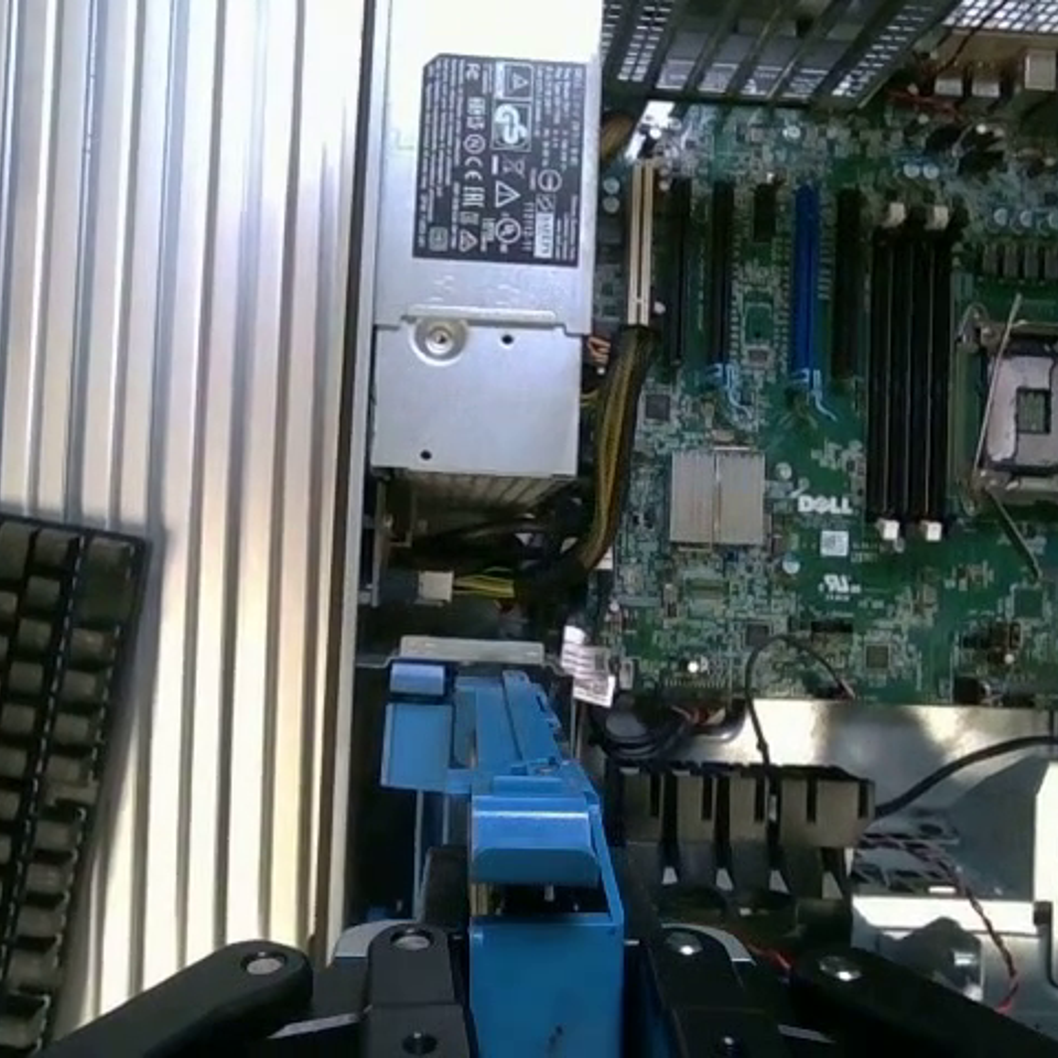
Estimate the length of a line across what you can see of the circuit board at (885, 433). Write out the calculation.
Real span: about 28.5 cm
Endpoints: (876, 702), (896, 109)
Span in pixels = sqrt((896 - 876)^2 + (702 - 109)^2) = 593 px
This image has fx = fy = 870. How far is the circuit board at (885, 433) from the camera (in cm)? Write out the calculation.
Distance from the camera = focal length * real span / span in pixels = 870 * 28.5 / 593 = 41.8 cm
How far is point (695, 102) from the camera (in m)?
0.413
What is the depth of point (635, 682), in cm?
40.2
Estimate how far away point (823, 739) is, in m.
0.415
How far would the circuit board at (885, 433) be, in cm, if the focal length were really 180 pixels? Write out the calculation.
Distance from the camera = focal length * real span / span in pixels = 180 * 28.5 / 593 = 8.7 cm
